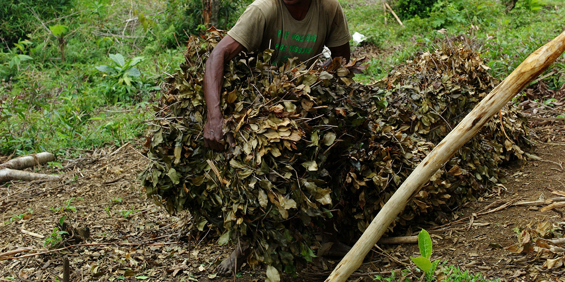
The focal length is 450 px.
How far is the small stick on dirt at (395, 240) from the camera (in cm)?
352.7
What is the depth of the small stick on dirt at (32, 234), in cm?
385.4
